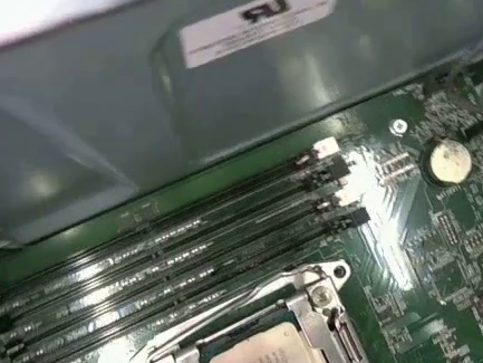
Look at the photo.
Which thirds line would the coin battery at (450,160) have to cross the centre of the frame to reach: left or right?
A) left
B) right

A)

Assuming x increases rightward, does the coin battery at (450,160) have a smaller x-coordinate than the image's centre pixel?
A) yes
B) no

B)

